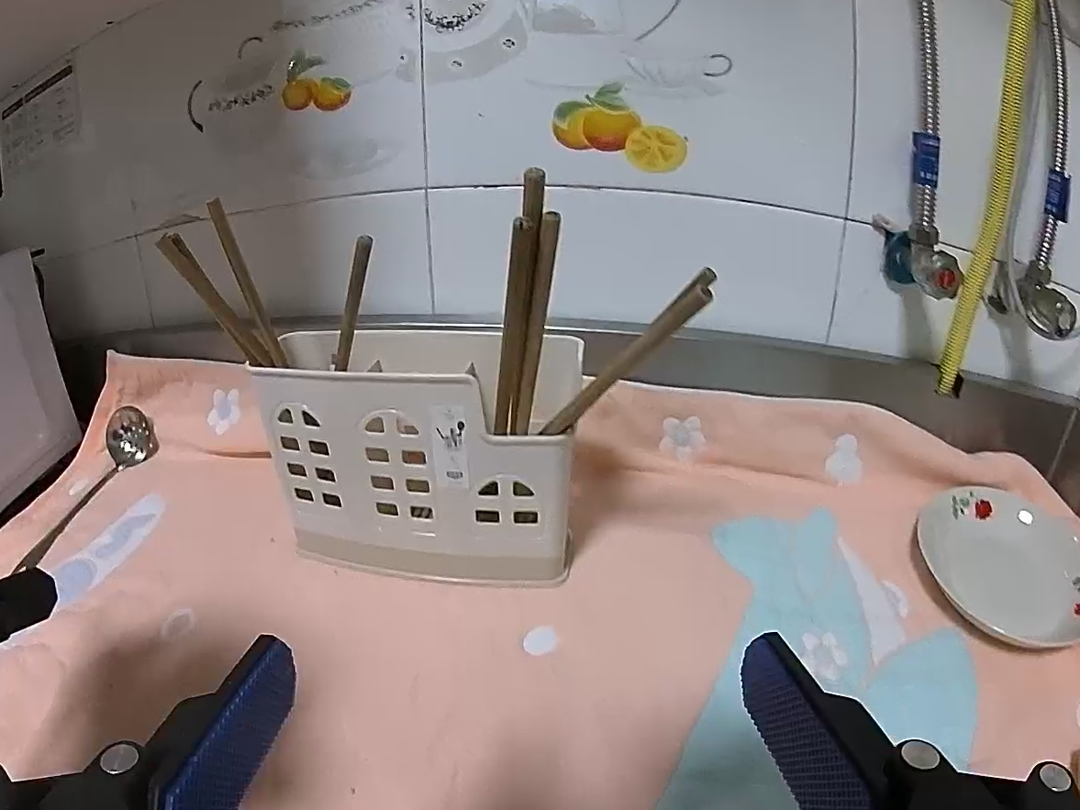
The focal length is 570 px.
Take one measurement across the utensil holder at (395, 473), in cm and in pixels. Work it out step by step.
Physical span ≈ 15.5 cm
Edges: (409, 575), (411, 330)
Apparent span = sqrt((411 - 409)^2 + (575 - 330)^2) = 245 px
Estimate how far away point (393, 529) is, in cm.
34.2
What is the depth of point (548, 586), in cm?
35.1
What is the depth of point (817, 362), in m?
0.395
